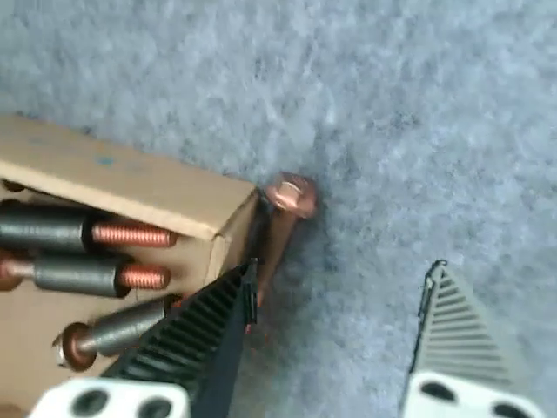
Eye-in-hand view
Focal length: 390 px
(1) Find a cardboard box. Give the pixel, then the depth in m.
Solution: (131, 186), 0.112 meters
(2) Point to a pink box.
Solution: Not found
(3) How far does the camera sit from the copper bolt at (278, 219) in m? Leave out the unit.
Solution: 0.140
